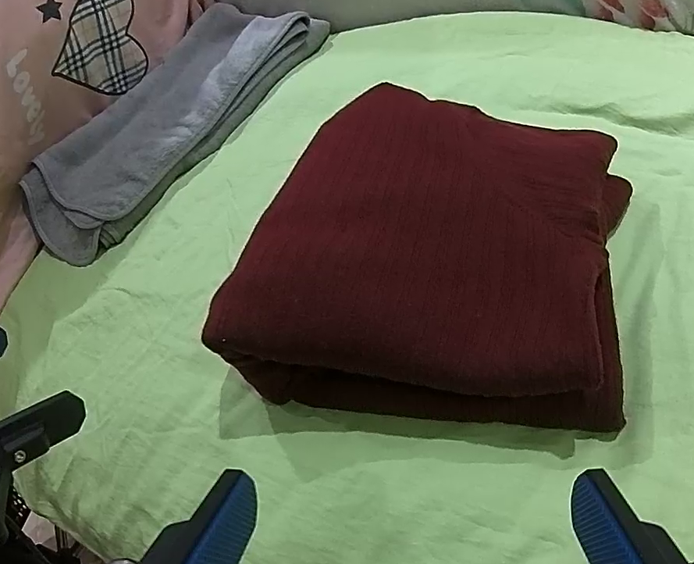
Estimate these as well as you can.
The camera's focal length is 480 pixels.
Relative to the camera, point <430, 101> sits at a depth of 36.2 centimeters.
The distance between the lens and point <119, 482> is 29.6 centimeters.
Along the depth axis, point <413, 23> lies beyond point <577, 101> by 20.1 centimeters.
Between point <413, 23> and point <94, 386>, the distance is 59.3 centimeters.
